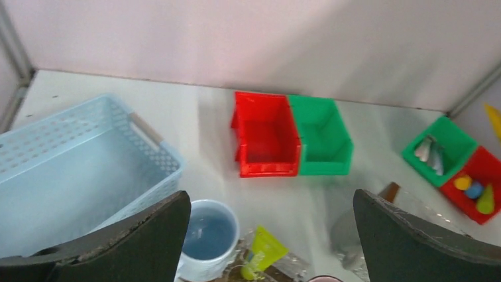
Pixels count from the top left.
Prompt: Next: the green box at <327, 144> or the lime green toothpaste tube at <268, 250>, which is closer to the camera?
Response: the lime green toothpaste tube

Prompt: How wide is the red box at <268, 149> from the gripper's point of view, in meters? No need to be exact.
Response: 0.13m

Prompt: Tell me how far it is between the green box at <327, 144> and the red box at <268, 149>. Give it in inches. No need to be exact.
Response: Roughly 6in in a straight line.

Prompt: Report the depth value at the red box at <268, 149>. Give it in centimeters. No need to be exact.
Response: Roughly 64cm from the viewpoint.

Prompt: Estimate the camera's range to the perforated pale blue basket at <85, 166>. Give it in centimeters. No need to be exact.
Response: Approximately 50cm.

